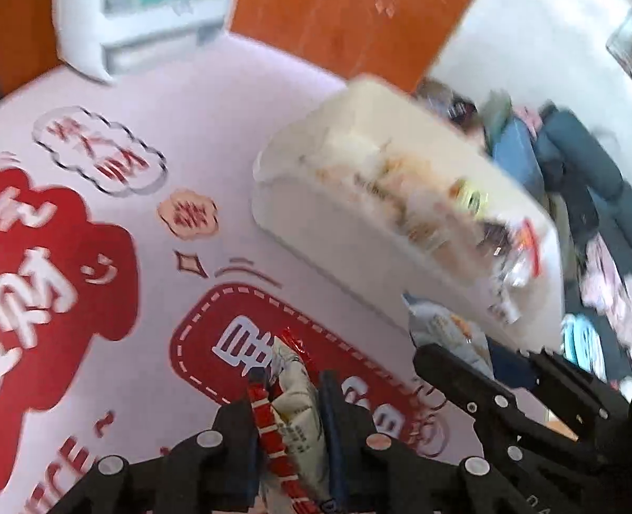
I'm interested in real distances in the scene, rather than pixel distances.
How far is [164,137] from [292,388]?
312 mm

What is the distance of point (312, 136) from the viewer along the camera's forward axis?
314mm

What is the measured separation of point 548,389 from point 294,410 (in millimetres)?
141

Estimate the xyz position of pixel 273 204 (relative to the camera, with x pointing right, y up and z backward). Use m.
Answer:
(-0.032, 0.041, -0.245)

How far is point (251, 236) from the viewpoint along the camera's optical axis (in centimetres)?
27.5

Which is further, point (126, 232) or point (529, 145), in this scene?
point (529, 145)

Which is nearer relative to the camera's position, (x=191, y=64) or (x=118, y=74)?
(x=118, y=74)

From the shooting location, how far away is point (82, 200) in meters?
0.23

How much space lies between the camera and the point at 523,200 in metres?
0.35

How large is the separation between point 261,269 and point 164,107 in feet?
0.83

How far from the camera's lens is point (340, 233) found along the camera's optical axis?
0.23 meters

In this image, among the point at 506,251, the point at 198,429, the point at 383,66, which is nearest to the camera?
the point at 198,429

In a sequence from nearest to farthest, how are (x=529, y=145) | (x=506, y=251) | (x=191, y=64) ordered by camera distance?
(x=506, y=251), (x=191, y=64), (x=529, y=145)

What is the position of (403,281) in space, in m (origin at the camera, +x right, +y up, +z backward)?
(0.064, -0.017, -0.231)

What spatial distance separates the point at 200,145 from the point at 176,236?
0.12 metres

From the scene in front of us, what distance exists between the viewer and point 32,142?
248 mm

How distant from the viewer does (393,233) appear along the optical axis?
0.687 ft

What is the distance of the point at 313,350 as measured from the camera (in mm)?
238

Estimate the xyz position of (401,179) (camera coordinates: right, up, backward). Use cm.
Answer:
(9.3, 8.6, -34.1)

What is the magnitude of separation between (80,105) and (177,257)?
0.28 m

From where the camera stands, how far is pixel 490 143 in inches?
58.74

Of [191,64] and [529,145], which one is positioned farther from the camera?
[529,145]

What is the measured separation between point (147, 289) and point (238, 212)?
0.355 ft
